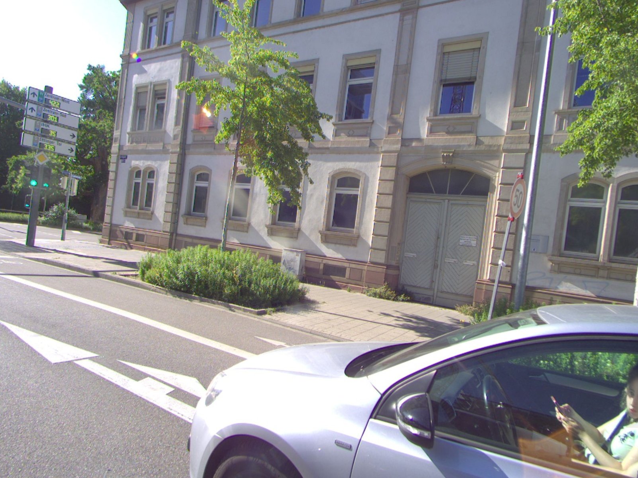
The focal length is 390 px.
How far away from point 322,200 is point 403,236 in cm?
309

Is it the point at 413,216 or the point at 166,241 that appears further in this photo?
the point at 166,241

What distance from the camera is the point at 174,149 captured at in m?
17.7

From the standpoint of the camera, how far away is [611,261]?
9463mm

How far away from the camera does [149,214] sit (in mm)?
18380

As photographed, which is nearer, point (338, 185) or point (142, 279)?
point (142, 279)

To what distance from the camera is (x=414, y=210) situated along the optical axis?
12.5 m

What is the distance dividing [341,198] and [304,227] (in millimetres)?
1703

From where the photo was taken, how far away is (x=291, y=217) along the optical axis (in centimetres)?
1465

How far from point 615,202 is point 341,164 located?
25.5 ft

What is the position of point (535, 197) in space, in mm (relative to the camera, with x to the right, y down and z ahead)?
(4056, -741, 7314)

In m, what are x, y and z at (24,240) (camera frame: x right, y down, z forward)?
(-13.71, 0.09, 18.65)

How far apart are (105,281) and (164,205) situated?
8.32 metres

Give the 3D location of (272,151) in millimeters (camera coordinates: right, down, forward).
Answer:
(-1125, -2060, 9744)

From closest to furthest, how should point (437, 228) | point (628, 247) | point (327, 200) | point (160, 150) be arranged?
1. point (628, 247)
2. point (437, 228)
3. point (327, 200)
4. point (160, 150)

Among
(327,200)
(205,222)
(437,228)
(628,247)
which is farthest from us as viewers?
(205,222)

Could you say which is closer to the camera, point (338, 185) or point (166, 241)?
point (338, 185)

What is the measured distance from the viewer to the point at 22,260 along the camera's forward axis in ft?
39.5

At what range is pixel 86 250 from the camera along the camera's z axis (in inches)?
662

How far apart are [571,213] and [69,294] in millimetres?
11695

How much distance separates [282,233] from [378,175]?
166 inches

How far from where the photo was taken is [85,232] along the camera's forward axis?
1261 inches

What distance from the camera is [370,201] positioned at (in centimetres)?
1282
